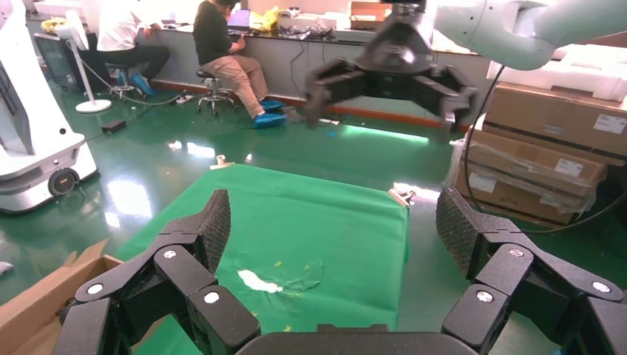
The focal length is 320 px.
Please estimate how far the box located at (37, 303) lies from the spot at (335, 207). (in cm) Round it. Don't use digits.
Sixty centimetres.
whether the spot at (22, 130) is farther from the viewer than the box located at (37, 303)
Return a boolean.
True
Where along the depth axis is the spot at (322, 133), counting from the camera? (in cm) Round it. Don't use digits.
Three hundred twelve centimetres.
